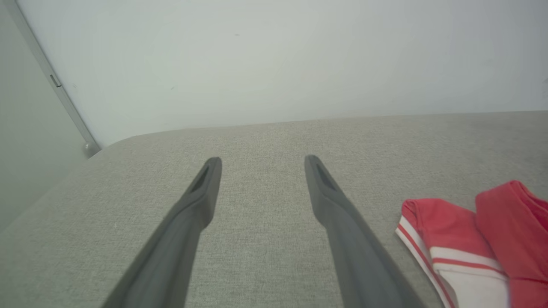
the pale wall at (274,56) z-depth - 53.8cm.
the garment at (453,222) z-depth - 16.9cm.
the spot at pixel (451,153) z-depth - 28.6cm.
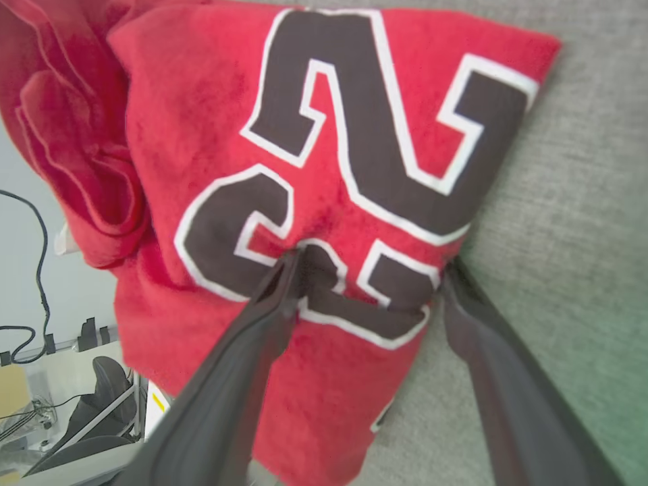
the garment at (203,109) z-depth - 11.5cm.
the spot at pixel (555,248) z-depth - 7.1cm.
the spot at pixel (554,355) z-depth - 7.6cm.
